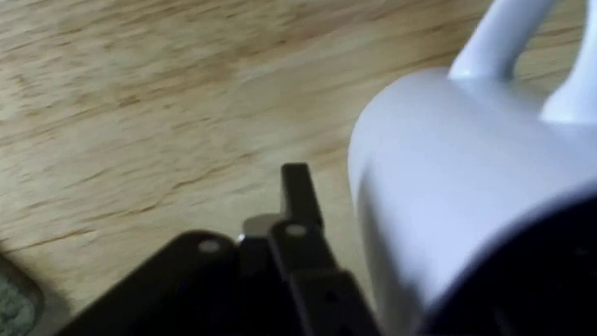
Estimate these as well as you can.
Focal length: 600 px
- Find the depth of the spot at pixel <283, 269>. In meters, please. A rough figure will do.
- 0.11m
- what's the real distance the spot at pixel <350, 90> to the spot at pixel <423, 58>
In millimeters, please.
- 28mm
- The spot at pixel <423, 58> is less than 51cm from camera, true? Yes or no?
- Yes
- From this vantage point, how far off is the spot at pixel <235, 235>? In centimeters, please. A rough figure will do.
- 24cm
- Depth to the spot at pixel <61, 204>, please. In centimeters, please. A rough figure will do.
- 23cm
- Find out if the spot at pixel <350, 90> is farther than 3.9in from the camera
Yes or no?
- Yes
